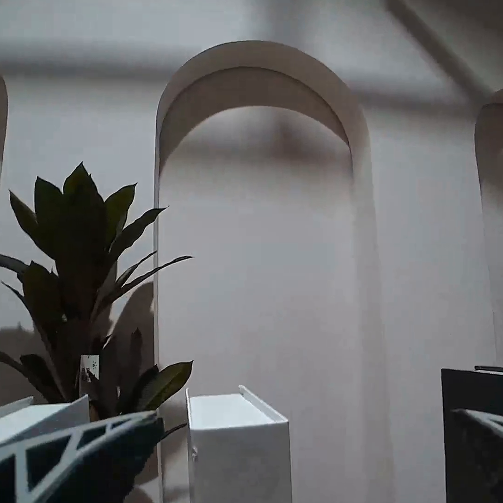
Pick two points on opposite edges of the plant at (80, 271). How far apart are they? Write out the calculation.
Physical span ≈ 61.1 cm
Endpoints: (72, 173), (91, 402)
Apparent span = sqrt((91 - 72)^2 + (402 - 173)^2) = 230 px
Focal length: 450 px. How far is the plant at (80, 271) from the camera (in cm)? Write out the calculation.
Depth = focal length * physical span / apparent span = 450 * 61.1 / 230 = 119.5 cm
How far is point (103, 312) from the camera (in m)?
1.37
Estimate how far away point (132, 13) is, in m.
1.52
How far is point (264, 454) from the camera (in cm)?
17.9
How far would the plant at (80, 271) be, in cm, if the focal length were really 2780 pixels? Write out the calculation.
Depth = focal length * physical span / apparent span = 2780 * 61.1 / 230 = 738.5 cm
